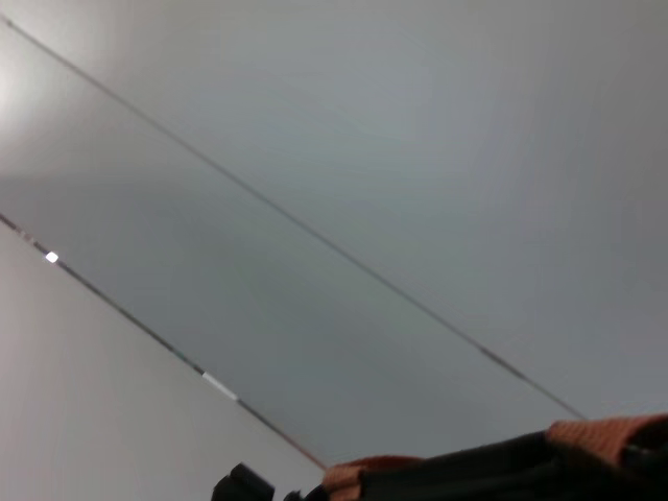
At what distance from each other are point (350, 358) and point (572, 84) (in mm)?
415

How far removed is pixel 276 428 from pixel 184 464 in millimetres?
135

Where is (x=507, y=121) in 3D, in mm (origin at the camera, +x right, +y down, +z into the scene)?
(139, -109, 530)

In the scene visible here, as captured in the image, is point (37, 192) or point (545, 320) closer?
point (545, 320)

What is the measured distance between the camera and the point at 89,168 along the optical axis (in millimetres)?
848

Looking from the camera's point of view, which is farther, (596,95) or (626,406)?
(626,406)

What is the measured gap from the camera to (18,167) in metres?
0.933

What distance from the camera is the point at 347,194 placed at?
0.651 meters

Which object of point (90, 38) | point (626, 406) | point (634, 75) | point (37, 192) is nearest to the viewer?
point (634, 75)

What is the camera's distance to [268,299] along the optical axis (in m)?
0.793

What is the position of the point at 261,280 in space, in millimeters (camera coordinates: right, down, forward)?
(-99, 35, 782)

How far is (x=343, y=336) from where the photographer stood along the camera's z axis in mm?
756

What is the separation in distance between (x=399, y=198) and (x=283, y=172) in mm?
138

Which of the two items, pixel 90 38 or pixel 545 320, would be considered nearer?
pixel 545 320

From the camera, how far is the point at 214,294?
2.764 feet

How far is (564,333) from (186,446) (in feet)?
1.765

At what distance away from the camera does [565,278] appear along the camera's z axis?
1.874ft

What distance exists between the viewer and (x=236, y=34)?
625 millimetres

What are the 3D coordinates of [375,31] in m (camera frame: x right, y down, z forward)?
(0.029, -0.191, 0.550)

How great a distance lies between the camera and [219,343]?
886mm

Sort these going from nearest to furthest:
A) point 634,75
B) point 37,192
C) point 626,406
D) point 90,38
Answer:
point 634,75, point 626,406, point 90,38, point 37,192

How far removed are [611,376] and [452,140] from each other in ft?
0.874

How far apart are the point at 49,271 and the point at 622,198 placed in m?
0.835
